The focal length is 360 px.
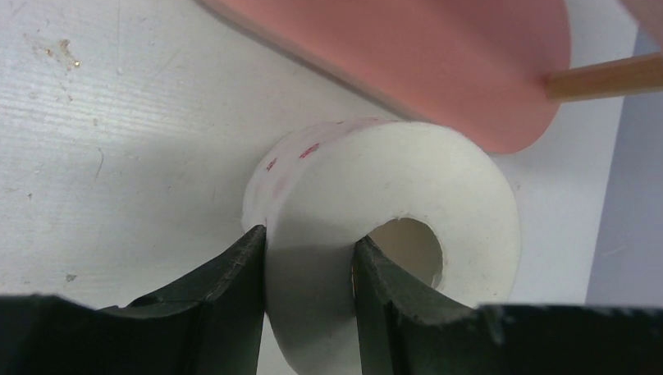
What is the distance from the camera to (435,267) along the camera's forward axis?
0.454 feet

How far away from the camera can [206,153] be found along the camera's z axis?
0.761ft

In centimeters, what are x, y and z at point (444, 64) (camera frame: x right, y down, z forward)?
(8.7, -9.5, 27.9)

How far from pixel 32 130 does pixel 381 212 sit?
0.196m

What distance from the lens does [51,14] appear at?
188 millimetres

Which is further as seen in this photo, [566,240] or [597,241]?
[597,241]

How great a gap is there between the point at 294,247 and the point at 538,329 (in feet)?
0.300

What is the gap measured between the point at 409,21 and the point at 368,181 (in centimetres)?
18.8

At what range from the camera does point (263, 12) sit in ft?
0.696

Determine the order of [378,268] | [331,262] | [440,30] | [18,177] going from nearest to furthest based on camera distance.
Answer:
1. [378,268]
2. [331,262]
3. [18,177]
4. [440,30]

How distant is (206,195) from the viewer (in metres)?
0.235

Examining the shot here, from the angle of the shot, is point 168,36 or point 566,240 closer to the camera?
point 168,36

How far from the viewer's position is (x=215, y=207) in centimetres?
23.8

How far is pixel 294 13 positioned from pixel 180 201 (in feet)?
0.456

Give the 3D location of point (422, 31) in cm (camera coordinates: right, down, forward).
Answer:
(6.7, -11.5, 26.6)

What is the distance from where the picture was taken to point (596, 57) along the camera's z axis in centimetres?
41.8

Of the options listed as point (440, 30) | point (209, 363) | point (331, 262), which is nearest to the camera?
point (209, 363)

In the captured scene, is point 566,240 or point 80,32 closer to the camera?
point 80,32

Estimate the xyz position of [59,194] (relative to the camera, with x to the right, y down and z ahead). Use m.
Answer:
(-0.156, 0.004, 0.197)

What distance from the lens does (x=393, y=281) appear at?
3.51 inches

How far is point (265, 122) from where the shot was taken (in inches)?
9.76

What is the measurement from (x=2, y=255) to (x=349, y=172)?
204mm

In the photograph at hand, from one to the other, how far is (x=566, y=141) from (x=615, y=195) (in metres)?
0.146
